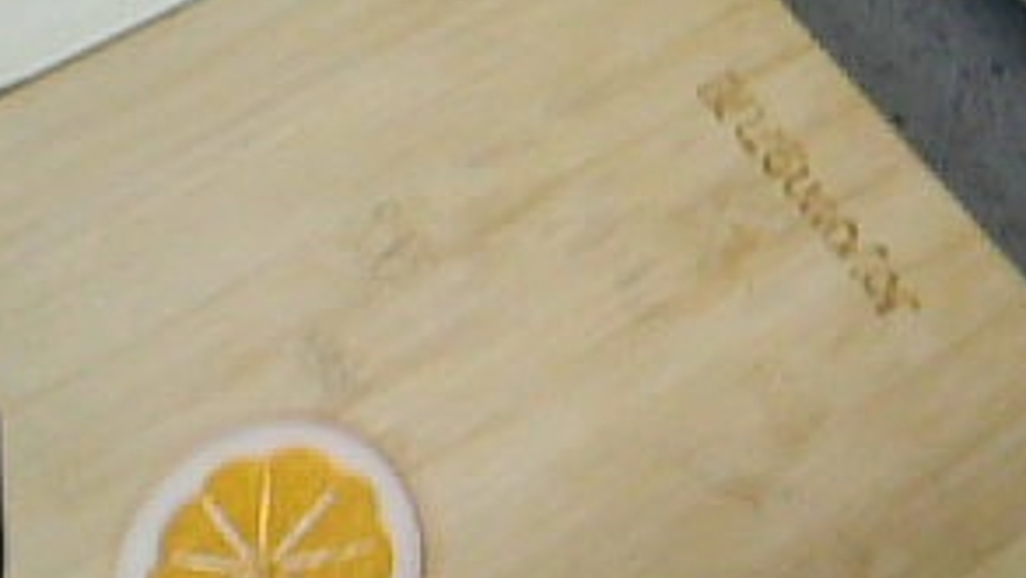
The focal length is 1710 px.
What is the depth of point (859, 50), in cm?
39.9
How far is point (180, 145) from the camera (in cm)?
37.8
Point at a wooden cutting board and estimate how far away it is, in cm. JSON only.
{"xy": [807, 541], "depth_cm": 32.5}
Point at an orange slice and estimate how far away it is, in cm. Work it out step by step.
Pixel: (271, 558)
Opposite edges: (117, 574), (418, 574)
Apparent size = 418 - 117 = 301 px
Actual size ~ 5.6 cm
Distance from the camera = focal length * actual size / apparent size = 1710 * 5.6 / 301 = 31.8 cm
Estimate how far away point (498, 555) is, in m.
0.326
